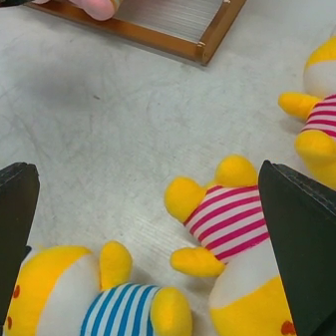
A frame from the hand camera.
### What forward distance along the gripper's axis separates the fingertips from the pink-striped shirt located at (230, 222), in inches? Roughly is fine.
3 in

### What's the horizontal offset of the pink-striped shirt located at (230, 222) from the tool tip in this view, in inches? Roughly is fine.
right: 3 in

